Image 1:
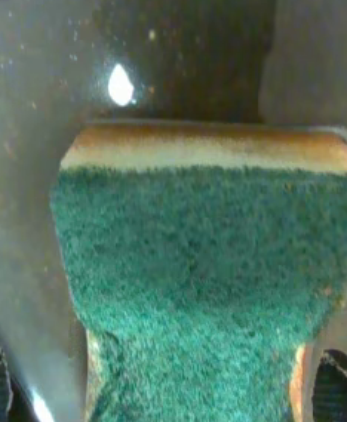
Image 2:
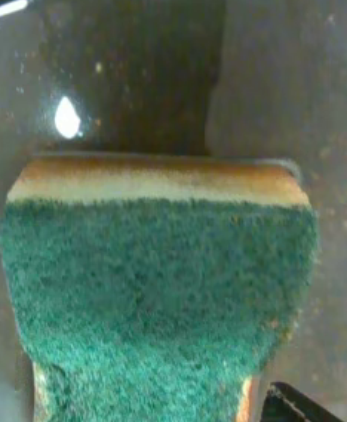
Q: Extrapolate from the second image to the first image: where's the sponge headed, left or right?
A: right
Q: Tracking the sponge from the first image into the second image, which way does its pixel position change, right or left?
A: left
